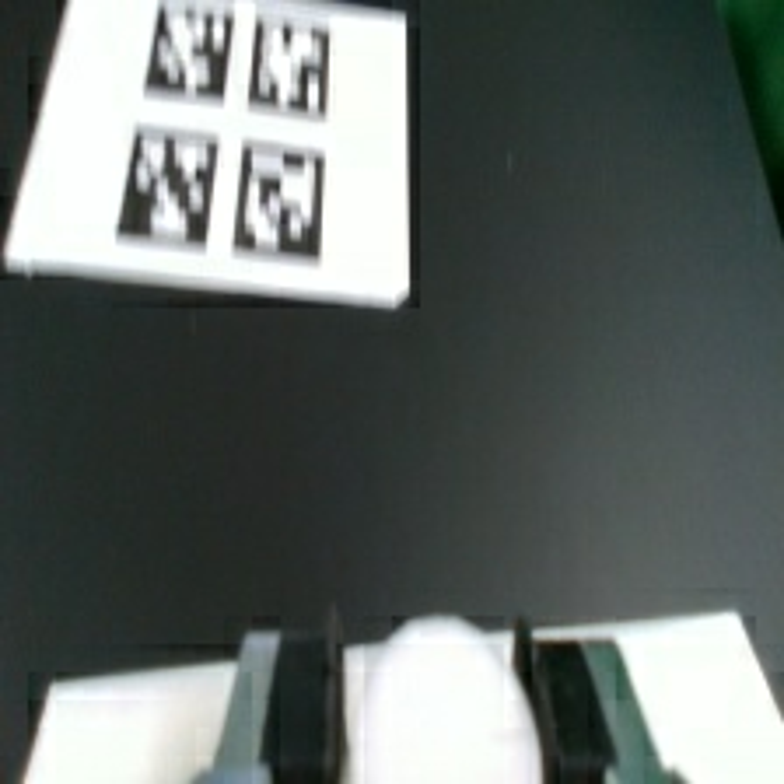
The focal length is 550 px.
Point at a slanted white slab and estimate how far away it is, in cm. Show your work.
Location: (211, 145)
Edge pixels: (41, 125), (407, 158)
Size in pixels = √((407 - 41)² + (158 - 125)²) = 367 px
Physical size ≈ 20.9 cm
Distance from the camera = focal length · physical size / size in pixels = 550 · 20.9 / 367 = 31.3 cm
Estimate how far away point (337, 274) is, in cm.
30.4
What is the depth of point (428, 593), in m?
0.255
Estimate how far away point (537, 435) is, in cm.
28.7
